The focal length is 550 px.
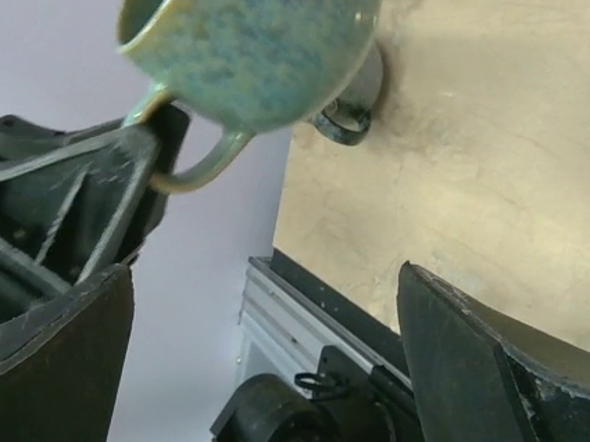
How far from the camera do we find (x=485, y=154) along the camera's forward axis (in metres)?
0.417

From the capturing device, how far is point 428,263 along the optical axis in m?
0.463

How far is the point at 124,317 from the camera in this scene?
0.138 metres

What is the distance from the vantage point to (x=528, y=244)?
1.257ft

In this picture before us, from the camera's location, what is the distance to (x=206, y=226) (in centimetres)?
68.1

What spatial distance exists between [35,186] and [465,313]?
18.9 centimetres

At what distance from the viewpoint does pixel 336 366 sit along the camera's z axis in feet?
1.807

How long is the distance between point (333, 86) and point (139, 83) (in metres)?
0.425

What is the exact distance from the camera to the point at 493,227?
409 millimetres

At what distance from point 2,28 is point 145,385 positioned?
1.505ft

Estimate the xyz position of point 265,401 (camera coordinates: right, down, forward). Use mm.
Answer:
(-23, 139, 422)

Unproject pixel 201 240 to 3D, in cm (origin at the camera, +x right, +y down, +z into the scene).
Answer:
(-11.8, 2.4, 68.5)

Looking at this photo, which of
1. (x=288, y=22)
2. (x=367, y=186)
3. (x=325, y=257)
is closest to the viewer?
(x=288, y=22)

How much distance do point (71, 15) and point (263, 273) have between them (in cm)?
36.9

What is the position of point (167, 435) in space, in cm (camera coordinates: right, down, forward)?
(-17.7, 29.7, 74.8)

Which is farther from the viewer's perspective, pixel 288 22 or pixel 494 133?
pixel 494 133

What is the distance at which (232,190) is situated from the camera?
68.2 cm

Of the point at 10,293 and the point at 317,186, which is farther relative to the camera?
the point at 317,186

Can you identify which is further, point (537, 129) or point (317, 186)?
point (317, 186)

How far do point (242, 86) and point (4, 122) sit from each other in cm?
15.1

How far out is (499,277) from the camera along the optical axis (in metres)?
0.402

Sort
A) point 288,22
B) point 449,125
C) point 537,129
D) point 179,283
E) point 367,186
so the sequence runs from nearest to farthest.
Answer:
point 288,22, point 537,129, point 449,125, point 367,186, point 179,283

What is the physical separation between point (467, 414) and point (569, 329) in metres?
0.296
